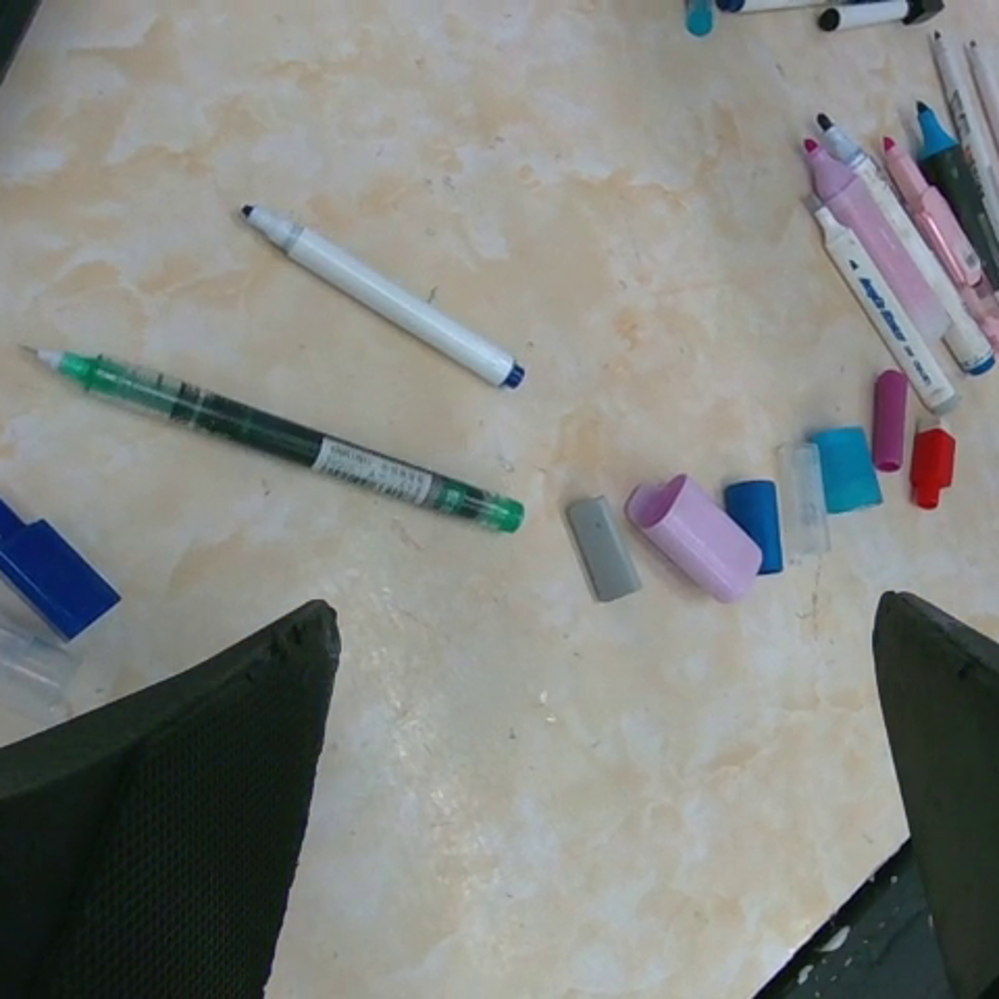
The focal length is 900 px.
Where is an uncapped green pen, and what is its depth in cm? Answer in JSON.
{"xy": [267, 431], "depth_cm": 21.7}
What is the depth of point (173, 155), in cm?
22.3
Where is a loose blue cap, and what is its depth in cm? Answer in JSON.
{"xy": [34, 562], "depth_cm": 17.6}
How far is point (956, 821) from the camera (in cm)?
11.4
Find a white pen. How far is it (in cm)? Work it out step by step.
Pixel: (381, 298)
Edges: (244, 209), (521, 382)
Span in pixels = √((521 - 244)² + (382 - 209)²) = 327 px
Physical span ≈ 8.6 cm
Distance from the camera = focal length · physical span / span in pixels = 900 · 8.6 / 327 = 23.7 cm
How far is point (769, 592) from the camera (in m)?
0.315
